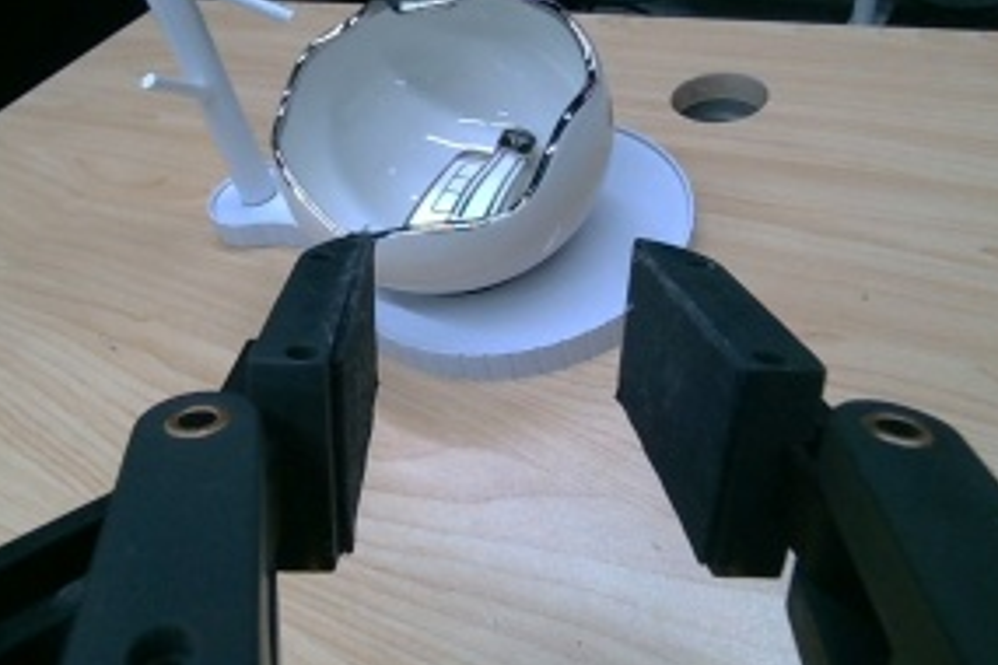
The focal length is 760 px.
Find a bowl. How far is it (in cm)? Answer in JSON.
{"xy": [442, 131], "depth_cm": 35.6}
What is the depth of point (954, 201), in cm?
31.9
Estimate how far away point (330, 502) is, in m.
0.078
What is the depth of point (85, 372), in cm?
36.4
